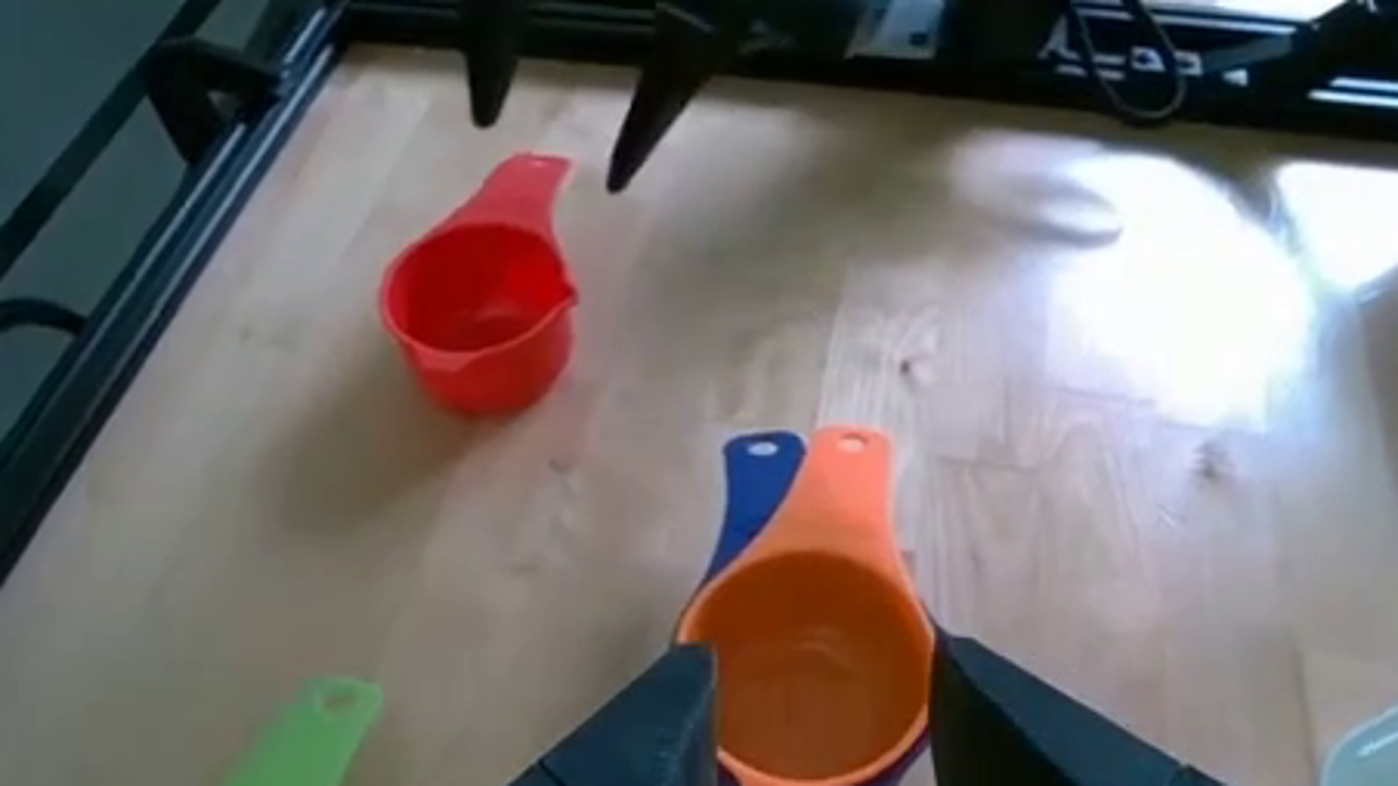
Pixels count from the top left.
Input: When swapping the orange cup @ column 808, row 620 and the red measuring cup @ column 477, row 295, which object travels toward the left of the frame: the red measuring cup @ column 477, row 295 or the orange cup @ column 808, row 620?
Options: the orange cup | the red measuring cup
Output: the orange cup
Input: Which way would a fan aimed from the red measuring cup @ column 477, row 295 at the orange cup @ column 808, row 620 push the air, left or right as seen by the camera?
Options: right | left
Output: right
